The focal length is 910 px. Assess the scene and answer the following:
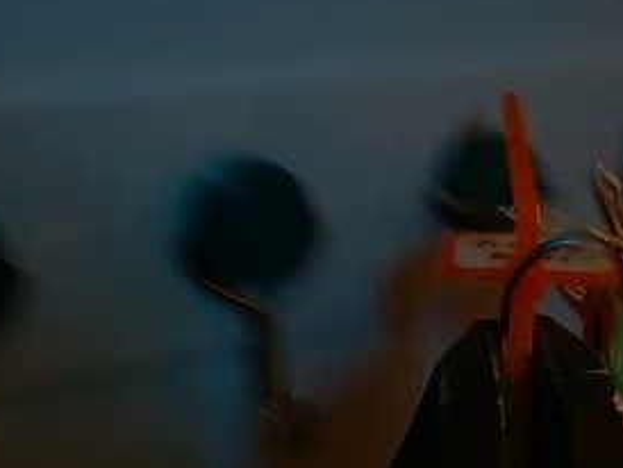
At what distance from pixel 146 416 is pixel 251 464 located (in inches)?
0.74

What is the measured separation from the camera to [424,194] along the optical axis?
0.150 meters

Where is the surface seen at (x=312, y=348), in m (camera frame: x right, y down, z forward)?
(0.001, 0.018, 0.146)

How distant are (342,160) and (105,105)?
36 millimetres

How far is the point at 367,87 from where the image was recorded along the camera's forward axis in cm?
14.5

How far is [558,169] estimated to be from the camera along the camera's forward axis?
162 mm

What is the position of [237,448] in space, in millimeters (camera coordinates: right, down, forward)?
(-11, 33, 144)

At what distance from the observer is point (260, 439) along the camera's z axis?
0.145 metres

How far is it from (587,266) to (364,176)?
4.0 cm

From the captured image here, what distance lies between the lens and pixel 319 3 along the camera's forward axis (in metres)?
0.143

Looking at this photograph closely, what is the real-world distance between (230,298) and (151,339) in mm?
13

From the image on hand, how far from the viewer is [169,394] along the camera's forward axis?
13.8cm

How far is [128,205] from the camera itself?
0.435 ft

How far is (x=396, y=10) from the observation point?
0.147 m

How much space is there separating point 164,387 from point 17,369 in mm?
20

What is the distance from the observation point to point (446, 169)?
0.152 metres

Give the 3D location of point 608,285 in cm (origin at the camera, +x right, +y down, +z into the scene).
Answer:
(4.1, 0.7, 12.4)
